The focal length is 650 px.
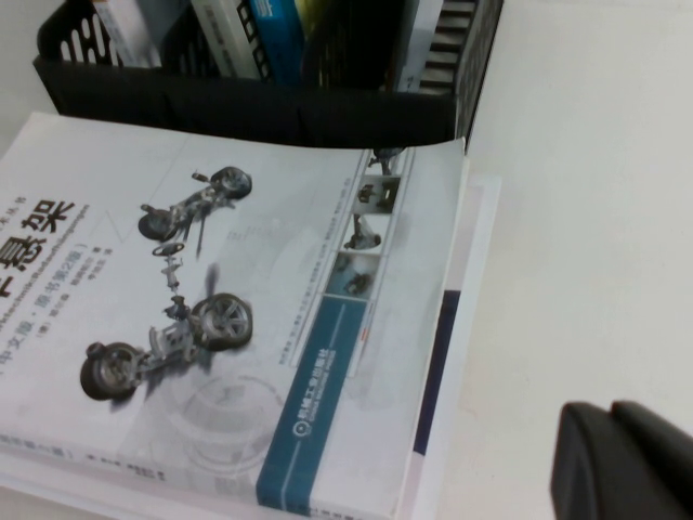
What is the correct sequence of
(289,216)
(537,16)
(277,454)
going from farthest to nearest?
(537,16)
(289,216)
(277,454)

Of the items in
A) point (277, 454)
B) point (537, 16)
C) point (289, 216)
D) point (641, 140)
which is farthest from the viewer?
point (537, 16)

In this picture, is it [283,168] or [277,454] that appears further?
[283,168]

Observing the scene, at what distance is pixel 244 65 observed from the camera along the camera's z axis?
0.390 metres

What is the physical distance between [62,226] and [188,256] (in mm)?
73

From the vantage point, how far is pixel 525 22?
1.701 ft

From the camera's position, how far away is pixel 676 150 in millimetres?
419

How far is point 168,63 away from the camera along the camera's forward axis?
0.376 m

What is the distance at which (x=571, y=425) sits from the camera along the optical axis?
0.362 feet

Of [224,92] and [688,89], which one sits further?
[688,89]

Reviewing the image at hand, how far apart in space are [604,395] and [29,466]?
0.261m

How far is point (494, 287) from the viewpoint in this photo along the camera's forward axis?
1.206 ft

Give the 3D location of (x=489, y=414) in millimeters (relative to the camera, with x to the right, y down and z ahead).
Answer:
(71, 68, 322)

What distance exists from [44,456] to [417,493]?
15.0 cm

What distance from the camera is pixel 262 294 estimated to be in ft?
0.988

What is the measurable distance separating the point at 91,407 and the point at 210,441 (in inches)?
2.13

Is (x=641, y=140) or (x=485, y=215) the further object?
(x=641, y=140)

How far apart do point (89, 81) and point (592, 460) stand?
1.205ft

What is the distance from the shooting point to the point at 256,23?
388 millimetres

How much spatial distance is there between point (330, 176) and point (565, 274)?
0.143 m

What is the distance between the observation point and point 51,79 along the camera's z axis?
0.390 m

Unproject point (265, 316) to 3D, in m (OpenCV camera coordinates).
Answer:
(-0.035, 0.019, 0.293)

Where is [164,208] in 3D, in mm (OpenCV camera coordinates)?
(-94, -34, 342)
